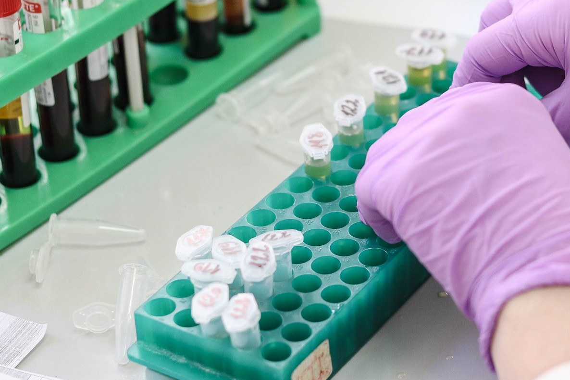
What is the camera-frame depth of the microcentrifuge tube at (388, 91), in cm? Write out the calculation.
Edges: (386, 67), (394, 123)
Physical size parallel to the image plane ≈ 2.4 cm
Size in the image = √((394 - 386)² + (123 - 67)²) = 57 px
Focal length ≈ 2080 px
Distance from the camera = focal length × physical size / size in the image = 2080 × 2.4 / 57 = 87.6 cm
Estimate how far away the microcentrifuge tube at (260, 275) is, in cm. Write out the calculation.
Edges: (265, 242), (257, 301)
Physical size parallel to the image plane ≈ 2.3 cm
Size in the image = √((265 - 257)² + (301 - 242)²) = 60 px
Distance from the camera = focal length × physical size / size in the image = 2080 × 2.3 / 60 = 79.7 cm
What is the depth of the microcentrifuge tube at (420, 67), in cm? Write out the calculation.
Edges: (417, 41), (418, 93)
Physical size parallel to the image plane ≈ 2.3 cm
Size in the image = √((418 - 417)² + (93 - 41)²) = 52 px
Distance from the camera = focal length × physical size / size in the image = 2080 × 2.3 / 52 = 92.0 cm
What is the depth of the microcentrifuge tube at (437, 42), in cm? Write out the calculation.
Edges: (434, 28), (434, 79)
Physical size parallel to the image plane ≈ 2.3 cm
Size in the image = 79 - 28 = 51 px
Distance from the camera = focal length × physical size / size in the image = 2080 × 2.3 / 51 = 93.8 cm
